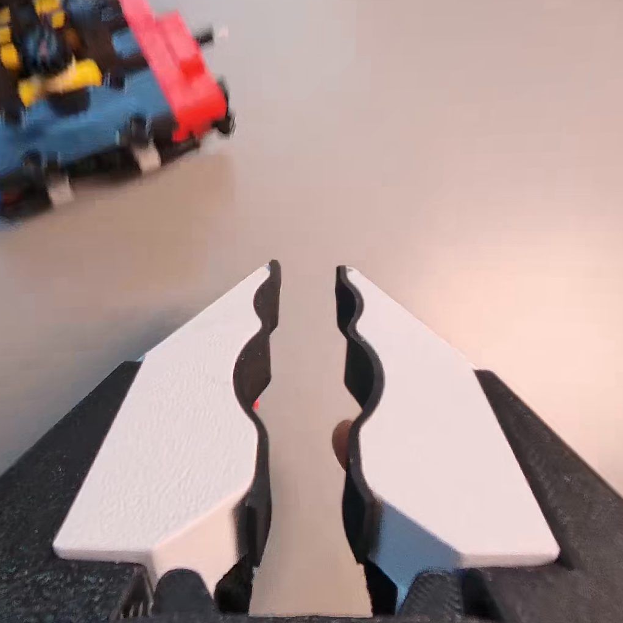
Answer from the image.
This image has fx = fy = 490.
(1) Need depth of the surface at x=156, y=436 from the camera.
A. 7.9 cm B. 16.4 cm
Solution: A
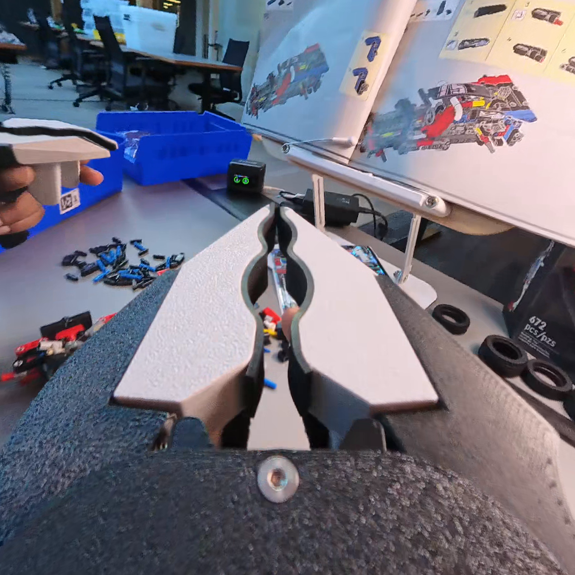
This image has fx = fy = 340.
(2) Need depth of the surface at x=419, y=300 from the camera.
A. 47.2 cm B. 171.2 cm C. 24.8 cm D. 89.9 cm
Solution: A
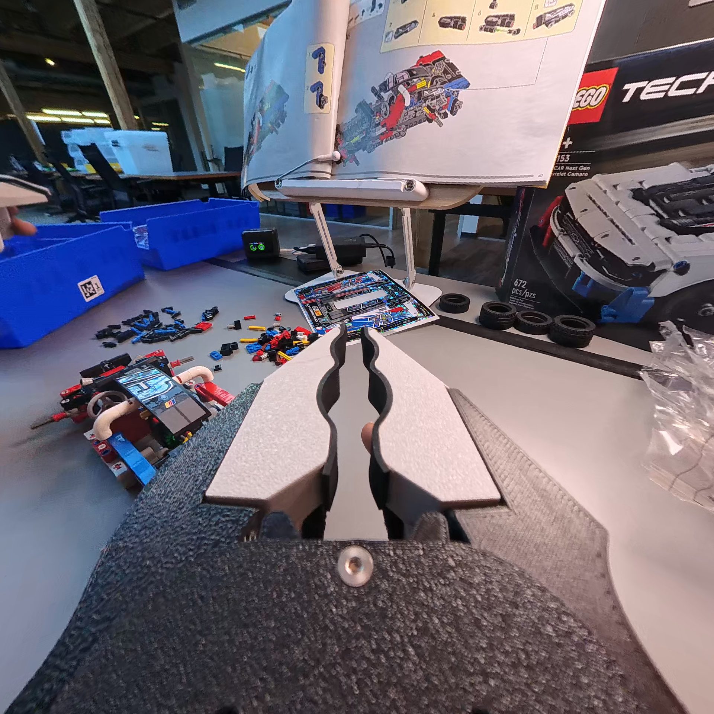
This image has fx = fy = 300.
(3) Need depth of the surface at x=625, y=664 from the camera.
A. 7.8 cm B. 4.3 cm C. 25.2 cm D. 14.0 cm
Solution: B
